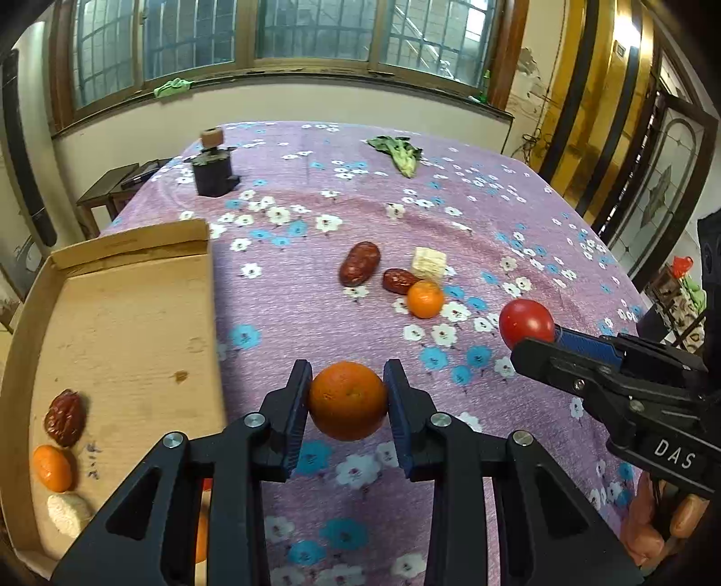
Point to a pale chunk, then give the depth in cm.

x=428, y=263, 24.0 centimetres

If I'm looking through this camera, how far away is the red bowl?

Not in the image.

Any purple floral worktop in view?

Yep.

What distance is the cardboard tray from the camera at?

Around 18.2 centimetres.

